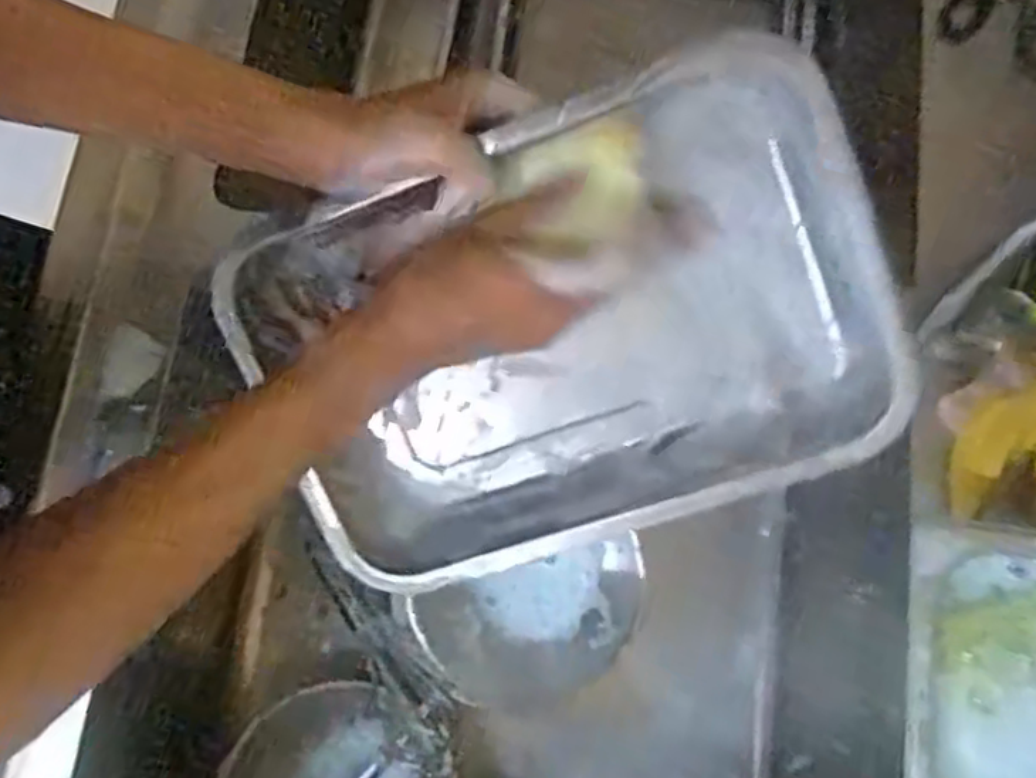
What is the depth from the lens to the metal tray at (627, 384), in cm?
46.7
